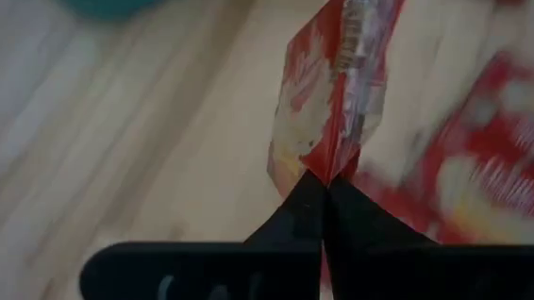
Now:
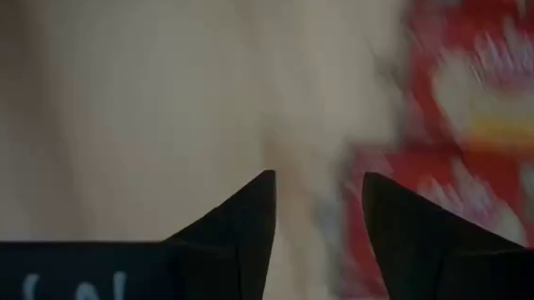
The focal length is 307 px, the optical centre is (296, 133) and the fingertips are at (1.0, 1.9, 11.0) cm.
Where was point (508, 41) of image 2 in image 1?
[511, 175]
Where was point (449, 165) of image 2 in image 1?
[425, 223]
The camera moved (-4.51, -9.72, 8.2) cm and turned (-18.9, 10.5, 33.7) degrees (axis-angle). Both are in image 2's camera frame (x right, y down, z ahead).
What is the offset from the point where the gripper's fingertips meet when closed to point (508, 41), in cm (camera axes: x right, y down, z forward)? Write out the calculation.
Same point in image 1: (511, 175)
Lens distortion: small
Corrected for the turn = (511, 175) rotated by (18.9, -10.5, -33.7) degrees = (409, -29)
Parallax in x = 409 - 508 = -99 px
Pixels from centre = 409 - 296 = 113 px
Depth = (focal length × move right - pixels from centre × move ahead) / parallax = (307 × (-4.51) - 113 × 8.2) / (-99) = (-1384.57 - 926.6) / (-99) = -2311.17 / (-99) = 23.3 cm
Right of the camera ≈ 16.4 cm
Down from the camera ≈ -7.0 cm
Offset = (right, down, depth) - fingertips = (16.4, -7.0, 23.3) - (1.0, 1.9, 11.0) = (15.4, -8.9, 12.3) cm
Between the fingers? no
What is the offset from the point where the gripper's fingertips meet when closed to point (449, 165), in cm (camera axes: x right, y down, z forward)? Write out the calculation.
Same point in image 1: (425, 223)
Lens distortion: small
Corrected for the turn = (425, 223) rotated by (18.9, -10.5, -33.7) degrees = (363, 58)
Parallax in y = 58 - 165 = -107 px
Pixels from centre = 58 - 133 = -75 px
Depth = (focal length × move down - pixels from centre × move ahead) / parallax = (307 × (-9.72) - (-75) × 8.2) / (-107) = (-2984.04 - (-615)) / (-107) = -2369.04 / (-107) = 22.1 cm
Right of the camera = (x - centre x) × depth / focal length = (449 - 296) × 22.1 / 307 = 11.0 cm
Down from the camera = (y - centre y) × depth / focal length = (165 - 133) × 22.1 / 307 = 2.3 cm
Offset = (right, down, depth) - fingertips = (11.0, 2.3, 22.1) - (1.0, 1.9, 11.0) = (10.0, 0.4, 11.1) cm
Between the fingers? no
